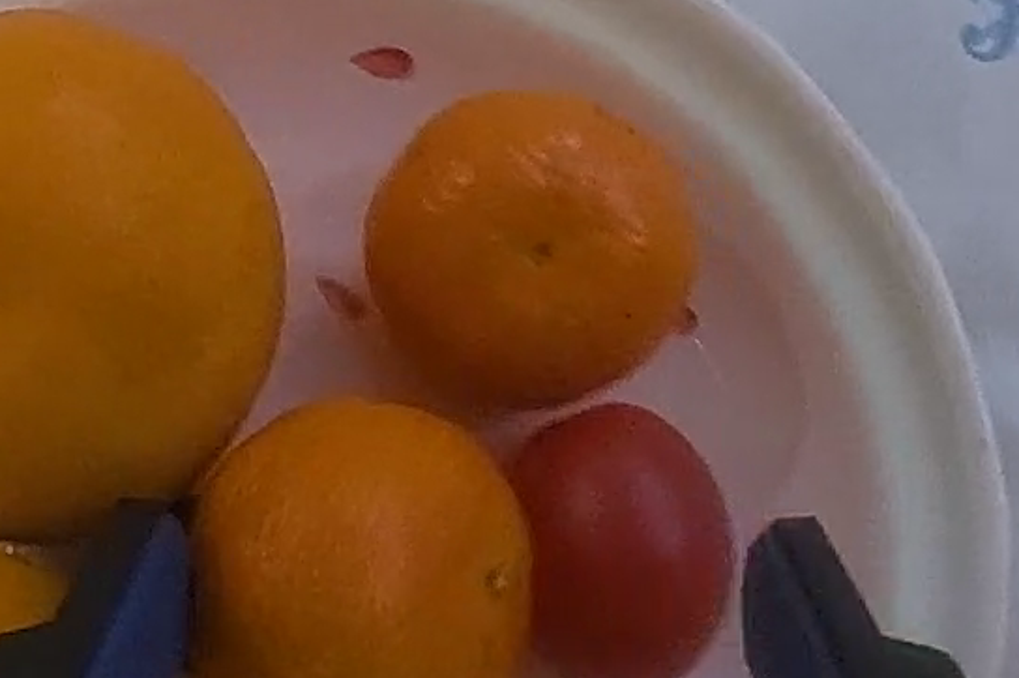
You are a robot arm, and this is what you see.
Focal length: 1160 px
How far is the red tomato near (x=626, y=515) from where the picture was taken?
143 mm

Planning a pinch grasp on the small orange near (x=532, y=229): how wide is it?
43 mm

